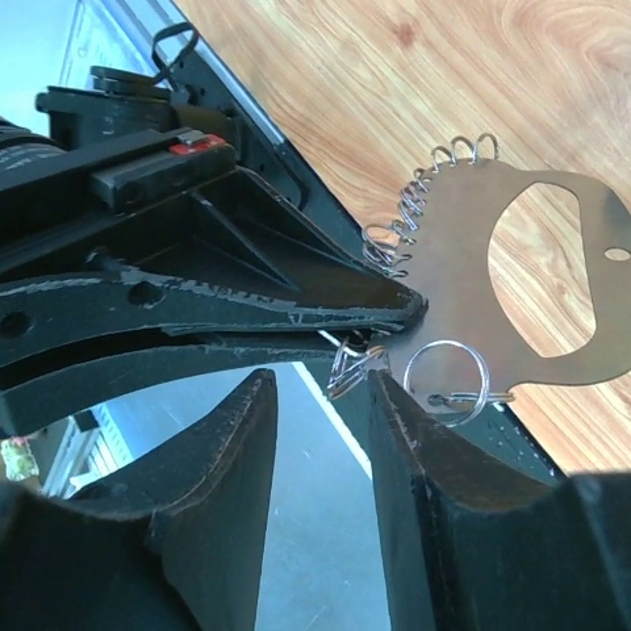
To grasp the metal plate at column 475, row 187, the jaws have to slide right.
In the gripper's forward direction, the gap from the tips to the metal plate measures 10 centimeters.
